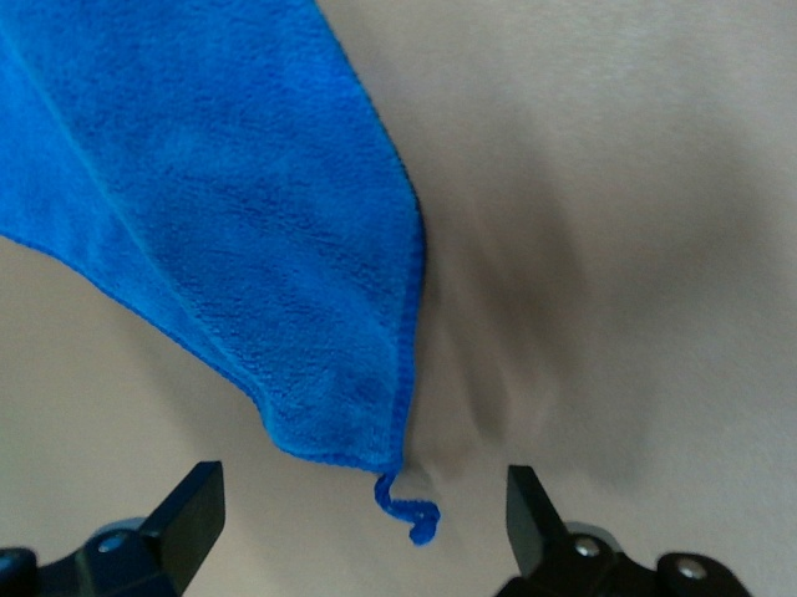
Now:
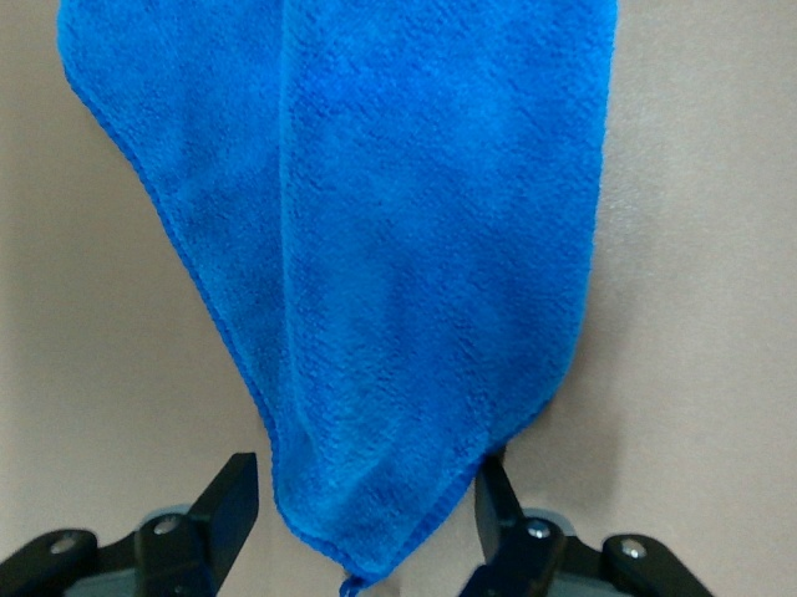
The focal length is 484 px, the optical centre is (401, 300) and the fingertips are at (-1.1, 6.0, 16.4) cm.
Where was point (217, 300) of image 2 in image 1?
[157, 319]
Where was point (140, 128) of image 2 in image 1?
[38, 227]
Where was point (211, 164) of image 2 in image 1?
[93, 223]
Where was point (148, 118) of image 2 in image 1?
[38, 217]
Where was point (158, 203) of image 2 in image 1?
[84, 273]
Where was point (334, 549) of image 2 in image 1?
[345, 457]
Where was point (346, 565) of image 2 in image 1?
[362, 466]
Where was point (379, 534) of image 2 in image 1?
[367, 428]
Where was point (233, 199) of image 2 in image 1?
[120, 238]
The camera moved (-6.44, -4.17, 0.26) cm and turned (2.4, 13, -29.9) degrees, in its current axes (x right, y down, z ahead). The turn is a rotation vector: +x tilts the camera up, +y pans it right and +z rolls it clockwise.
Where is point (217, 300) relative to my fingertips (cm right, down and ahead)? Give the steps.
Same point in image 1: (157, 319)
Lens distortion: small
With the camera's turn undone = (157, 319) rotated by (-2.4, -13, 29.9) degrees = (28, 169)
Parallax in x = 28 - 217 = -189 px
Pixels from centre = 28 - 401 = -373 px
Depth = (focal length × move right - pixels from centre × move ahead) / parallax = (484 × (-6.44) - (-373) × 0.26) / (-189) = (-3116.96 - (-96.98)) / (-189) = -3019.98 / (-189) = 16.0 cm
Right of the camera = (x - centre x) × depth / focal length = (217 - 401) × 16.0 / 484 = -6.1 cm
Down from the camera = (y - centre y) × depth / focal length = (300 - 300) × 16.0 / 484 = 0.0 cm
From the fingertips = (right, down, depth) - fingertips = (-6.1, 0.0, 16.0) - (-1.1, 6.0, 16.4) = (-5.0, -6.0, -0.4) cm
Would the fingertips close on that exact spot? no
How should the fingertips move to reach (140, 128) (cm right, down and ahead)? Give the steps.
Same point in image 1: (38, 227)
Lens distortion: small
With the camera's turn undone = (38, 227) rotated by (-2.4, -13, 29.9) degrees = (-53, -3)
Parallax in x = -53 - 140 = -193 px
Pixels from centre = -53 - 401 = -454 px
Depth = (focal length × move right - pixels from centre × move ahead) / parallax = (484 × (-6.44) - (-454) × 0.26) / (-193) = (-3116.96 - (-118.04)) / (-193) = -2998.92 / (-193) = 15.5 cm
Right of the camera ≈ -8.5 cm
Down from the camera ≈ -5.6 cm
From the fingertips = (right, down, depth) - fingertips = (-8.5, -5.6, 15.5) - (-1.1, 6.0, 16.4) = (-7.4, -11.6, -0.9) cm
Would the fingertips close on that exact spot? no
